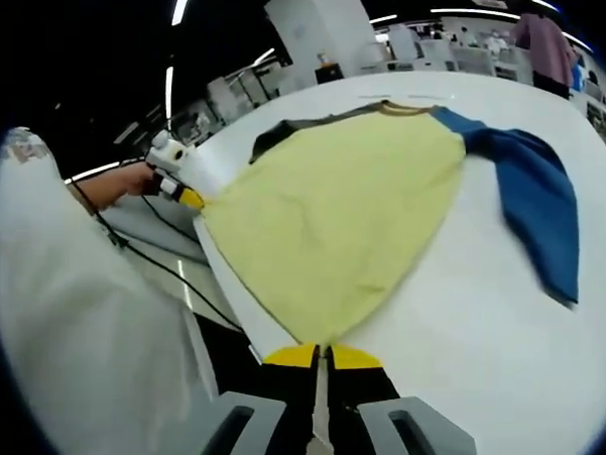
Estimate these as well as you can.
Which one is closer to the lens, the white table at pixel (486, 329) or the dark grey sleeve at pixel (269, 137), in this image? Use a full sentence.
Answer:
Comparing how far the white table at pixel (486, 329) and the dark grey sleeve at pixel (269, 137) are from the camera, the nearer is the white table.
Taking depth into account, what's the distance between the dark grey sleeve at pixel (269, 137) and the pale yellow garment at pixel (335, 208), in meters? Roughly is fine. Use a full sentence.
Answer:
The pale yellow garment at pixel (335, 208) lies at a distance from the dark grey sleeve at pixel (269, 137) of about 0.33 m.
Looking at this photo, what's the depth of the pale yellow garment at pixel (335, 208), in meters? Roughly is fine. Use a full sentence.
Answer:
The range from the camera to the pale yellow garment at pixel (335, 208) is 0.20 m.
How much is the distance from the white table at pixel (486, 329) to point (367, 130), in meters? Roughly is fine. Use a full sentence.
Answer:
A straight line from the white table at pixel (486, 329) to point (367, 130) would be 0.31 m long.
